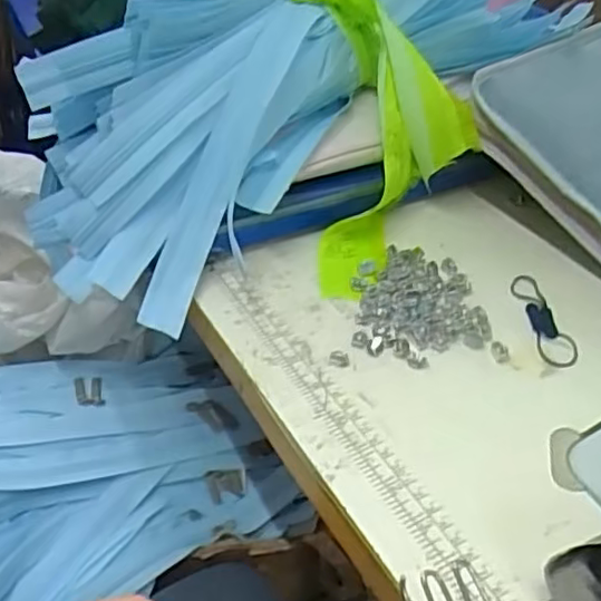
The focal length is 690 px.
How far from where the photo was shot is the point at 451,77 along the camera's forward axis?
2.044 feet

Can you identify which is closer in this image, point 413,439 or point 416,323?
point 413,439

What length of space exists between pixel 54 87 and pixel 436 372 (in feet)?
1.144

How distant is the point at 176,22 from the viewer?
19.07 inches

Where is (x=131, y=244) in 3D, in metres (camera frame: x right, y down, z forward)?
(-0.123, -0.040, 0.488)

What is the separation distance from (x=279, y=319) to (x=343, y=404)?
84 mm

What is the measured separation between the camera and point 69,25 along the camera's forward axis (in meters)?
0.640

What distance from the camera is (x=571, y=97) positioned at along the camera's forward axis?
23.03 inches

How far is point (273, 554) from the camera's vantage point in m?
0.657

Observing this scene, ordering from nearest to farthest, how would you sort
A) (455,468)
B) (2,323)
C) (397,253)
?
1. (455,468)
2. (397,253)
3. (2,323)

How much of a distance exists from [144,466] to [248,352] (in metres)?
0.245

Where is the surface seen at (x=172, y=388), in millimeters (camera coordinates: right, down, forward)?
(-131, 90, 694)

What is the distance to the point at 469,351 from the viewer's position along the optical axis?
466 mm

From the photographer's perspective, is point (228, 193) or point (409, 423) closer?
point (409, 423)

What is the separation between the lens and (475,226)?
57.1cm

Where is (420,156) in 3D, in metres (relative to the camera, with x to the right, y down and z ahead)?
(0.096, -0.116, 0.561)

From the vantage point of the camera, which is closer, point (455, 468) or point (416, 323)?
point (455, 468)

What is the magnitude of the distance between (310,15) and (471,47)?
0.151 meters

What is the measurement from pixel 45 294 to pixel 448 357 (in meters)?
0.387

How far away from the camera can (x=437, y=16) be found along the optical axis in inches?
23.73

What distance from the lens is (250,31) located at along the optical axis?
52.7cm

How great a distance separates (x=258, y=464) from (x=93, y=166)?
0.361 meters

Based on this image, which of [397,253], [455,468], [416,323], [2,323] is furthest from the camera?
[2,323]
